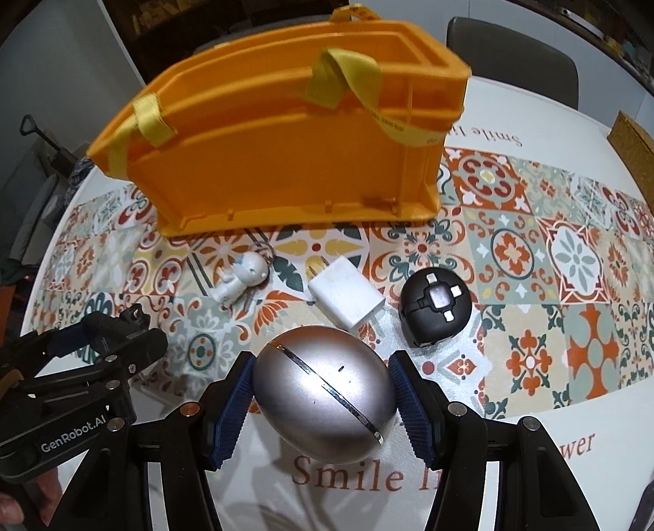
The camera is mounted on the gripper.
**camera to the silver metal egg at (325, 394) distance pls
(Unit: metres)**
Around 0.087 m.

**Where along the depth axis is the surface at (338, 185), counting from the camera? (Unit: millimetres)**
About 214 mm.

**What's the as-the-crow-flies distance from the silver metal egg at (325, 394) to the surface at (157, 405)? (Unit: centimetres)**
Straight line: 19.8 cm.

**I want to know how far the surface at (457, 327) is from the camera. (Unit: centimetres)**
The surface at (457, 327) sits about 16.5 cm away.

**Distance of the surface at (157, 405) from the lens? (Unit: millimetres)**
Approximately 184 mm.

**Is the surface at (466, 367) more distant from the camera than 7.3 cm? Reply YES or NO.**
YES

